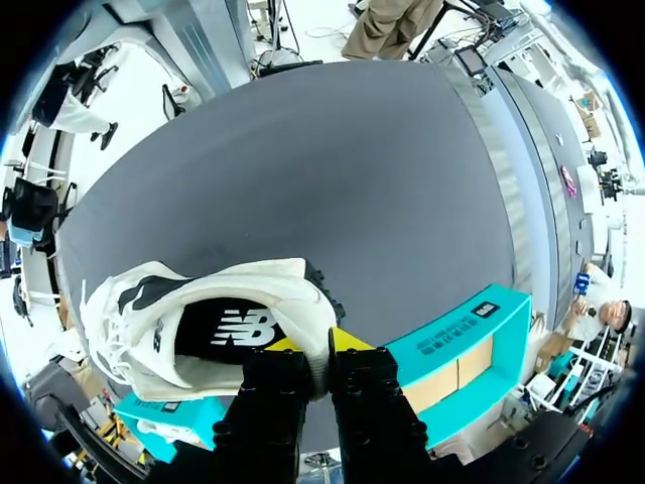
The spot at pixel (374, 85) is how far from the camera (centimetres)? Digits only. 38.4
Roughly how far is the spot at pixel (414, 156) from the spot at pixel (501, 208) in the actual scene (centimetres)? Digits only. 30.4
Tell me the distance from the viewpoint to the spot at pixel (408, 335). In centimetres, please. Digits only. 40.5
Range to the spot at pixel (309, 182) (centimetres)? Digits only. 38.5
